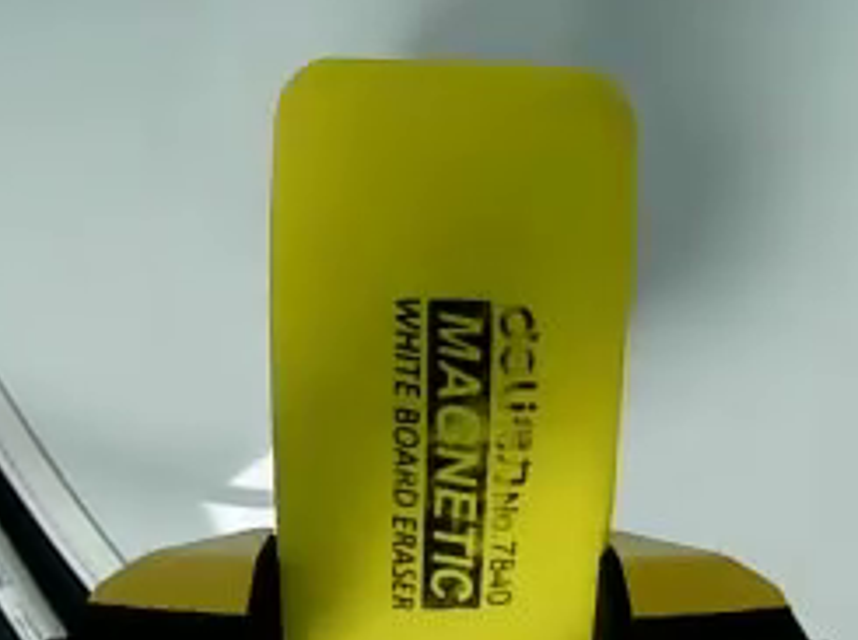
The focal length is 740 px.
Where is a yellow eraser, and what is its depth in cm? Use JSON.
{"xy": [457, 197], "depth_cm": 9.0}
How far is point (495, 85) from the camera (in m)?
0.092
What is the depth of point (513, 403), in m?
0.088
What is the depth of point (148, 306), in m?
0.184
